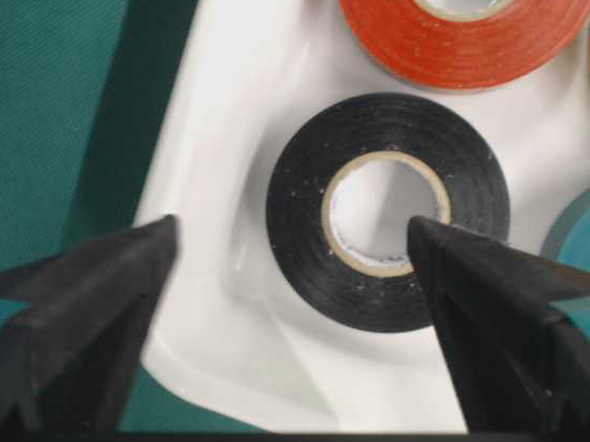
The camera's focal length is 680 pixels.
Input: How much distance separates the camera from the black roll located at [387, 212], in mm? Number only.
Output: 215
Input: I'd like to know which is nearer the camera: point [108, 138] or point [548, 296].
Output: point [548, 296]
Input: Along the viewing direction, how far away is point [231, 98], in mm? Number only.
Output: 196
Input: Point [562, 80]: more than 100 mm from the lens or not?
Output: yes
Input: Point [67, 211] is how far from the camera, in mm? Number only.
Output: 228
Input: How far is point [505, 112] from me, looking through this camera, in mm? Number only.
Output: 208
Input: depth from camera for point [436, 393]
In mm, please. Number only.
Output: 218
